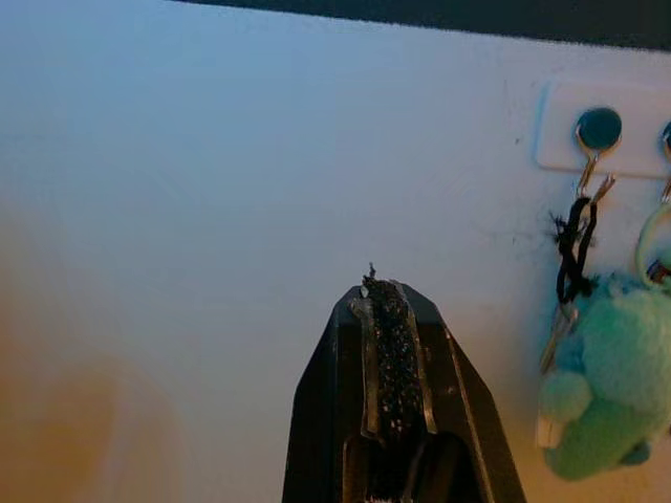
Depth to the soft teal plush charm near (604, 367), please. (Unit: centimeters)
16.7

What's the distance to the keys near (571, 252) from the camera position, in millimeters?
197

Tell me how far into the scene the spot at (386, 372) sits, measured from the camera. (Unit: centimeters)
7.5

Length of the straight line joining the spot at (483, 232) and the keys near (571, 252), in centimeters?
4.2

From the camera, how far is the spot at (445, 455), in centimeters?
6.5

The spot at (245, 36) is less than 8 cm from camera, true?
Nope.

